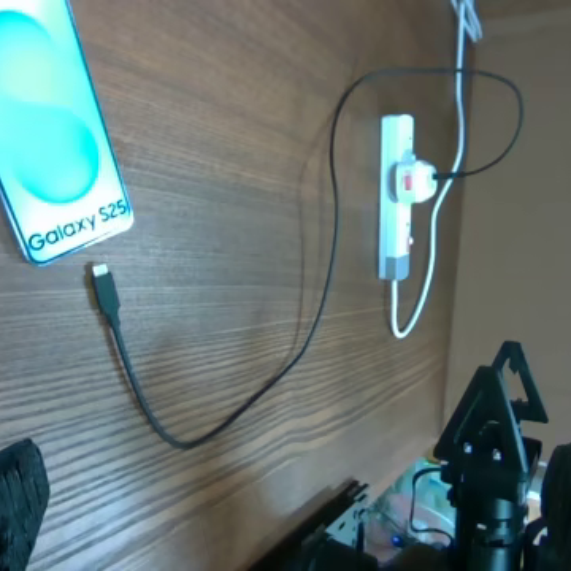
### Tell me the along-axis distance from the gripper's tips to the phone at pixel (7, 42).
0.199 m

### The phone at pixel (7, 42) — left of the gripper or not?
Yep

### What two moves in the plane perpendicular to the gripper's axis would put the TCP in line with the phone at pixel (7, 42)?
0.140 m left, then 0.070 m up

